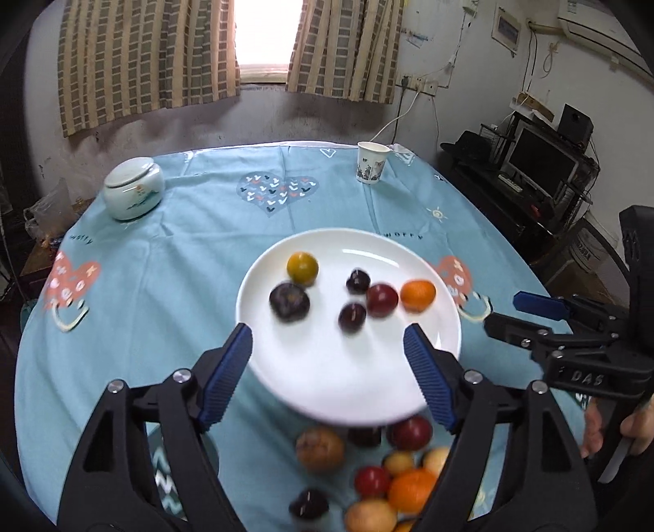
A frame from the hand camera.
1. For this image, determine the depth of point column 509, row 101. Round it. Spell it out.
One hundred three centimetres.
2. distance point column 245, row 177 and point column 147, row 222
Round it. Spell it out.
Twenty-two centimetres.
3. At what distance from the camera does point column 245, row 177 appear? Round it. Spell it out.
Forty-nine centimetres.
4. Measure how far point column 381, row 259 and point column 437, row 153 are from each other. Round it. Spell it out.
One hundred twenty-five centimetres.
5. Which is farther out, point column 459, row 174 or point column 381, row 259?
Point column 459, row 174.
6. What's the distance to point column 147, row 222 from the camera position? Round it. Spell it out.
Thirty-six centimetres.
